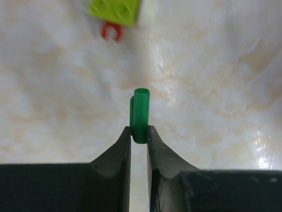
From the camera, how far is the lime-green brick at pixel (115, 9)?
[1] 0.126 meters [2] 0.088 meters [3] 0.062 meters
[1]

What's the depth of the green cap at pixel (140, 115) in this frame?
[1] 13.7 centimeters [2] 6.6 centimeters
[1]

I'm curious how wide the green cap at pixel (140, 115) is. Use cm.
1.4 centimeters.

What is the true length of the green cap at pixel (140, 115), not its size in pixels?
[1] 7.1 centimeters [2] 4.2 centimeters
[2]

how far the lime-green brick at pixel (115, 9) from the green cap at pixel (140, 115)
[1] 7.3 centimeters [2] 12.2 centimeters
[1]

